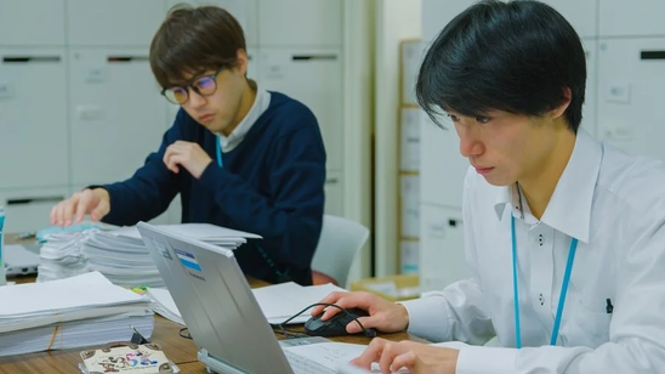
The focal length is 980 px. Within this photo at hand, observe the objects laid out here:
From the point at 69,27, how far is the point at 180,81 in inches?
78.8

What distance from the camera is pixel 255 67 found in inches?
175

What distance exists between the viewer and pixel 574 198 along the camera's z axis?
4.72ft

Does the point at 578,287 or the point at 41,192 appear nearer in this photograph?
the point at 578,287

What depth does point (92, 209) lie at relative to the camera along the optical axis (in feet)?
7.49

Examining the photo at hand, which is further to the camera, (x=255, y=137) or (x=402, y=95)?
(x=402, y=95)

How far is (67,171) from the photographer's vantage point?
4.09 metres

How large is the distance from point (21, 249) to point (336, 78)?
2.52 m

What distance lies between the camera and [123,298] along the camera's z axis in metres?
1.61

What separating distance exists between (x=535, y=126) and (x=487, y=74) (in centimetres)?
12

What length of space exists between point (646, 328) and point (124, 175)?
3221 mm

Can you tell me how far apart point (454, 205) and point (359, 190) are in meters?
0.97

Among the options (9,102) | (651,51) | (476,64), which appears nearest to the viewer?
(476,64)

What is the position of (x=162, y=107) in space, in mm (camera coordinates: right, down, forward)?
(-742, -346, 4242)

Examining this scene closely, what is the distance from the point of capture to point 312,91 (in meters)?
4.60

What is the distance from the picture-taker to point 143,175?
8.21ft

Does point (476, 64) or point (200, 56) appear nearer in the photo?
point (476, 64)

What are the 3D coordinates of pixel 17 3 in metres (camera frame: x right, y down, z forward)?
(-1.28, -0.75, 3.92)

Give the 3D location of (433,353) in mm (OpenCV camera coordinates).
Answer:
(133, 219, 1309)

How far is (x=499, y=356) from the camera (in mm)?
1279

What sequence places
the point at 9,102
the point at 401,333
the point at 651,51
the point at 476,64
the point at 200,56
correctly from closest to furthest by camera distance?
the point at 476,64 < the point at 401,333 < the point at 200,56 < the point at 651,51 < the point at 9,102

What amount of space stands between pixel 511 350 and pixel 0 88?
10.3ft

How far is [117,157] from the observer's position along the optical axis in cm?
417
